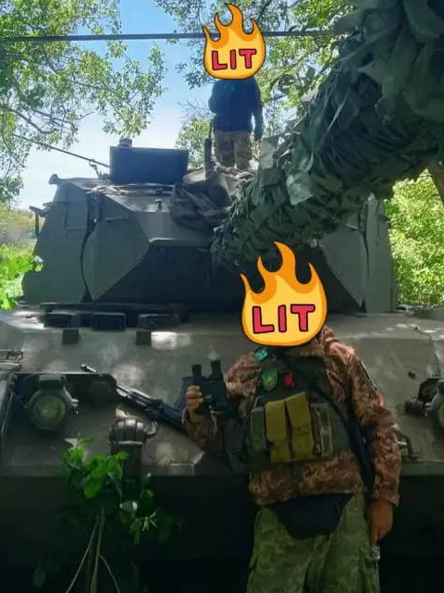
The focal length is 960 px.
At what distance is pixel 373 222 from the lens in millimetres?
6511

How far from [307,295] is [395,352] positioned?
951 millimetres

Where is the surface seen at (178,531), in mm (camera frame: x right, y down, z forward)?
(-205, 1136, 4835)

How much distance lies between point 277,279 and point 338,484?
1194 mm

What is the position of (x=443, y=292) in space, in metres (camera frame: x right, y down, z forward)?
(4.42, -0.07, 18.96)

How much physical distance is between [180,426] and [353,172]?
2.37 meters

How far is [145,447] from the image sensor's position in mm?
4616

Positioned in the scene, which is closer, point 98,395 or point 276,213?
point 276,213

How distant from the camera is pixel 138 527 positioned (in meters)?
4.26

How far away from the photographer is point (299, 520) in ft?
13.2

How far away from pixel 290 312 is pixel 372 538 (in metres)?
1.05

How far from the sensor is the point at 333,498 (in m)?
4.03

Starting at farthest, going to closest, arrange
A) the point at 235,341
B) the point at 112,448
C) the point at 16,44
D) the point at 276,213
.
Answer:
the point at 16,44 > the point at 235,341 > the point at 112,448 > the point at 276,213

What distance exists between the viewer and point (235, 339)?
541 cm

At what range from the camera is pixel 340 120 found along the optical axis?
2.43 metres

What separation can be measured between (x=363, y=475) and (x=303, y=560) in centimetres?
43

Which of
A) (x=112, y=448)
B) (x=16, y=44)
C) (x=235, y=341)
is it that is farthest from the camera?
(x=16, y=44)

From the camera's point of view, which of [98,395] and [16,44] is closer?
[98,395]

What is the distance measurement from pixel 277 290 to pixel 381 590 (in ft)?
6.18

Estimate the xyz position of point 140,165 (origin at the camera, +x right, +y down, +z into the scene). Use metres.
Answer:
(-0.63, -1.01, 7.29)

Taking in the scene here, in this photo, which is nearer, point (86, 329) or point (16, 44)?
point (86, 329)

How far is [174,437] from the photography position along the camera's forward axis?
15.4ft

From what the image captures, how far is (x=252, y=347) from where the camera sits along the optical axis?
17.2 ft
